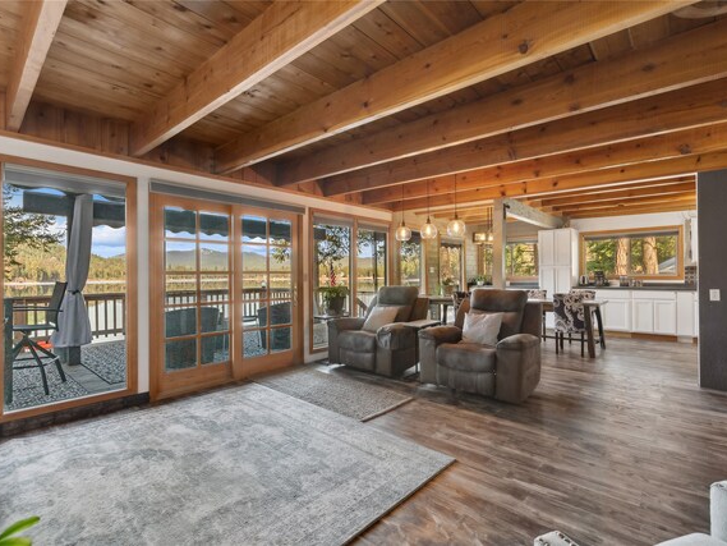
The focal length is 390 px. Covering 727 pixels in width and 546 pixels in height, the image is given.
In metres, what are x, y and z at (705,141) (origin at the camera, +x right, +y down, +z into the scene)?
(2.97, -1.14, 3.44)

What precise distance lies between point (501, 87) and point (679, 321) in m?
5.94

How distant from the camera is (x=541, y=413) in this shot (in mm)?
3313

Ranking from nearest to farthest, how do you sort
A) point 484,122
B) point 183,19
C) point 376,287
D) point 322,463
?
point 183,19 < point 322,463 < point 484,122 < point 376,287

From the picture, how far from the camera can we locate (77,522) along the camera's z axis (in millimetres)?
1864

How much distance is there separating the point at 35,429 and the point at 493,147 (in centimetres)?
463

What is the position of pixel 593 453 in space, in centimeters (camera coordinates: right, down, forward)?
(152, 119, 260)

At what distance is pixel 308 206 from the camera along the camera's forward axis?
5.22 meters

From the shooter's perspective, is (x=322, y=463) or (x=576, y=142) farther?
(x=576, y=142)

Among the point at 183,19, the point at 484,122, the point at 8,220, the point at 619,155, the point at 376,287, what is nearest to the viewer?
the point at 183,19

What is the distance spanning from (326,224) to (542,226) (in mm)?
4562

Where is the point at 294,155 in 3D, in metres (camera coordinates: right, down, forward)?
(-0.81, -1.38, 4.52)

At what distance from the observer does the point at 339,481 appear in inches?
88.2

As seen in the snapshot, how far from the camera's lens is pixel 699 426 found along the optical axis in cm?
305

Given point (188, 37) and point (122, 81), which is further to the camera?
point (122, 81)

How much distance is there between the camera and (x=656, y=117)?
2.95 m

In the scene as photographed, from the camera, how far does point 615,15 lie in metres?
1.67

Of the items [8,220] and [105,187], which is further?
[8,220]

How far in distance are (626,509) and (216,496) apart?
2.14 meters

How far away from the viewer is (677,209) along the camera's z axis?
7081mm

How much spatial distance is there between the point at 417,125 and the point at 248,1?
1828mm

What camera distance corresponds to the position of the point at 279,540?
1760 mm

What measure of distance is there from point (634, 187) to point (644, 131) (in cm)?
307
